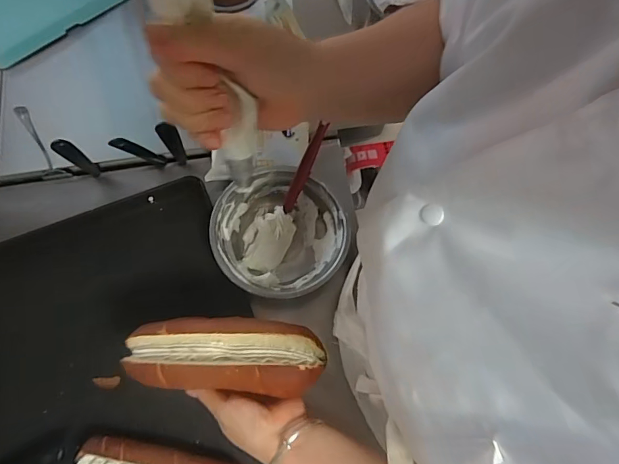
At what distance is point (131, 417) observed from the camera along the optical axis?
0.603 meters

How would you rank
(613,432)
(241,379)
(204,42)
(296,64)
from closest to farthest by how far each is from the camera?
1. (613,432)
2. (204,42)
3. (296,64)
4. (241,379)

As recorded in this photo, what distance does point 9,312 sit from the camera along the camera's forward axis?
59.7 centimetres

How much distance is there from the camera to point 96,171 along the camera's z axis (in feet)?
2.217

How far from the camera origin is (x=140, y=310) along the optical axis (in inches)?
26.01

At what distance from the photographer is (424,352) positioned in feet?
0.818

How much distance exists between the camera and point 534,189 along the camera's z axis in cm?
19.4

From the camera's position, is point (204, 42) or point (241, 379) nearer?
point (204, 42)

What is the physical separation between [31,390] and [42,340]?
7.0cm

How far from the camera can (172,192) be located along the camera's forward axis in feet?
2.153

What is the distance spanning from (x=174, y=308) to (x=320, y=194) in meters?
0.296

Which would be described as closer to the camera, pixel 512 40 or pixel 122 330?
pixel 512 40

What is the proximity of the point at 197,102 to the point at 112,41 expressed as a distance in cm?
61.6

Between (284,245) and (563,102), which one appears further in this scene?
(284,245)

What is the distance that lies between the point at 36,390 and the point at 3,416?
0.157ft

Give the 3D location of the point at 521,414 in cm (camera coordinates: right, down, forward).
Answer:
(9.6, 8.3, 20.4)

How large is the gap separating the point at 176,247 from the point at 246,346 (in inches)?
11.57

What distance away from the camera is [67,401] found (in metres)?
0.593

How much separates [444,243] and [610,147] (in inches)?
3.43

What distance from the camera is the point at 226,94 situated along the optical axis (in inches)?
10.53

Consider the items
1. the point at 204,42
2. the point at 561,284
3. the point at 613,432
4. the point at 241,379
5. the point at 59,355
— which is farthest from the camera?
the point at 59,355

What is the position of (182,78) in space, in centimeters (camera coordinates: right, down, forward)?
(-7.8, -9.3, 25.3)

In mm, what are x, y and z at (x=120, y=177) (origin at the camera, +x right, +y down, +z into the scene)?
(-321, -92, 700)
